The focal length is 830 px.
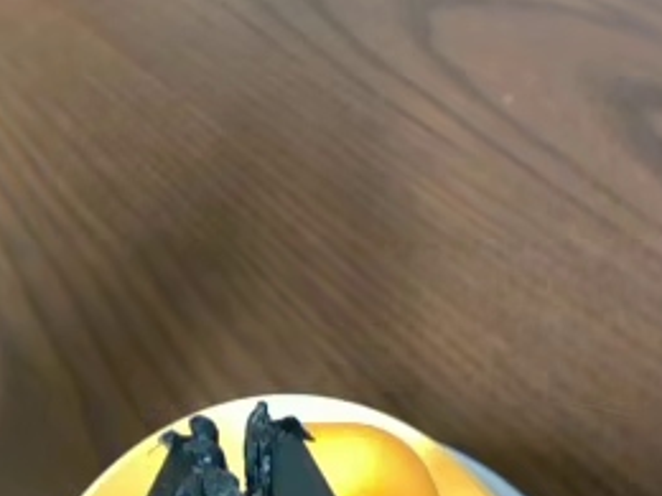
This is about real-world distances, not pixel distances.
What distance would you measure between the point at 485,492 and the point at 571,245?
0.150m

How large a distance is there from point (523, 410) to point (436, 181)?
100 millimetres

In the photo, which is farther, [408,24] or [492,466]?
[408,24]

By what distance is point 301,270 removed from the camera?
1.071 feet

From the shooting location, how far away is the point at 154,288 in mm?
335

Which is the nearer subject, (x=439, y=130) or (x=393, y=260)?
(x=393, y=260)

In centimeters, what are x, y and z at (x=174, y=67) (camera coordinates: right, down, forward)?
(-8.0, -9.3, 41.3)

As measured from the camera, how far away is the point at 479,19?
0.387 m

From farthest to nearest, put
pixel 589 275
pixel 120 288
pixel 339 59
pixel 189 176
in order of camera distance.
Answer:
1. pixel 339 59
2. pixel 189 176
3. pixel 120 288
4. pixel 589 275

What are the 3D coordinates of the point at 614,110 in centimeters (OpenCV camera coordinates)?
(11.1, -5.5, 34.2)

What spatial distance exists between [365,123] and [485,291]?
3.88 inches

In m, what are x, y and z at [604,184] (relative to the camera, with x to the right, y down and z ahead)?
(0.100, -0.024, 0.323)

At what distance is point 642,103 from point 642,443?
0.141 metres

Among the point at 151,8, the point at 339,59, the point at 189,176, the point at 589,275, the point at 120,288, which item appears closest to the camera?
the point at 589,275

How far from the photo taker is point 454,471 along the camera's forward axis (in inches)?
7.30

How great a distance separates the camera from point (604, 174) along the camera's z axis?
326 millimetres

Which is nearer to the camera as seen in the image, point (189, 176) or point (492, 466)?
point (492, 466)

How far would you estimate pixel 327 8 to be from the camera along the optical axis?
41.4 centimetres

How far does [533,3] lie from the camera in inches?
15.23

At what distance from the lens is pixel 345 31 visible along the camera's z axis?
15.80 inches

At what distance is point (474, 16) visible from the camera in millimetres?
389

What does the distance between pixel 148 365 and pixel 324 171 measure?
0.109 meters

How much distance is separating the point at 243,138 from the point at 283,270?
7.7cm
